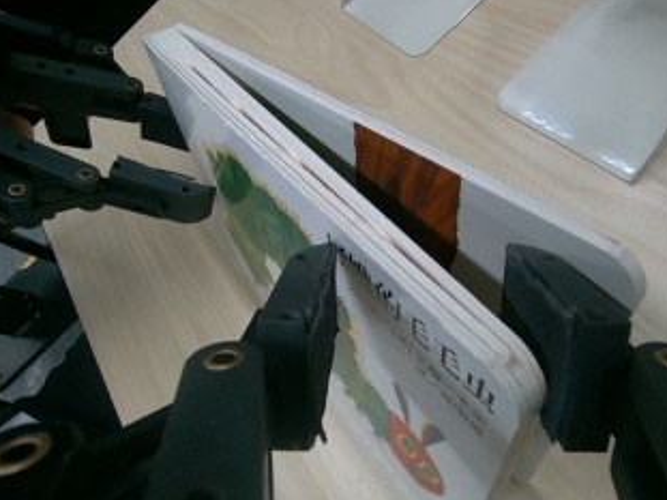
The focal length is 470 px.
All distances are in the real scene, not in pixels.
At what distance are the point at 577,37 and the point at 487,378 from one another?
0.23m

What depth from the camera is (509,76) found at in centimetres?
24.1

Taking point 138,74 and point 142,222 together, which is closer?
point 142,222

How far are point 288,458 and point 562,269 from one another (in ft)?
0.59

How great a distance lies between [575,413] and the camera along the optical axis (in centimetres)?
6.9

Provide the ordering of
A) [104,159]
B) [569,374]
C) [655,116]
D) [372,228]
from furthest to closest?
[104,159] > [655,116] > [372,228] > [569,374]

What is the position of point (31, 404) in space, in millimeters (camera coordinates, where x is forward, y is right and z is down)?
(397, -241, 124)

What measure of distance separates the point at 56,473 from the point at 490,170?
8.41 inches

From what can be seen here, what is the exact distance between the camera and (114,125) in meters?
0.40

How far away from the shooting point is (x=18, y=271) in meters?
1.68

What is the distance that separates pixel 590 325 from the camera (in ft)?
0.21

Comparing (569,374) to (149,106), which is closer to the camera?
(569,374)

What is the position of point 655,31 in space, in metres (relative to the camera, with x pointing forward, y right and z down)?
(0.212, 0.157, -0.107)

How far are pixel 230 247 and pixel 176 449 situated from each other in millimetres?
241

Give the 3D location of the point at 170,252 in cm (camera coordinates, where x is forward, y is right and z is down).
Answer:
(31.3, -10.4, 0.1)

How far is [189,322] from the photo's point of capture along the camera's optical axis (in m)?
0.28

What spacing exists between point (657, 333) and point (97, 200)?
22.8 centimetres

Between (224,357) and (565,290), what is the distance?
0.06 meters

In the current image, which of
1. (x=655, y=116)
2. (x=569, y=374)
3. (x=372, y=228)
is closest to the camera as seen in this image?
(x=569, y=374)

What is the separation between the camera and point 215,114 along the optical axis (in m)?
0.17

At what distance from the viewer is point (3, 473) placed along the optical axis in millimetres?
54

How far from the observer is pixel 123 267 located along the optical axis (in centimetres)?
33.1

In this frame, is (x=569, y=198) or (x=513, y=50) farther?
(x=513, y=50)
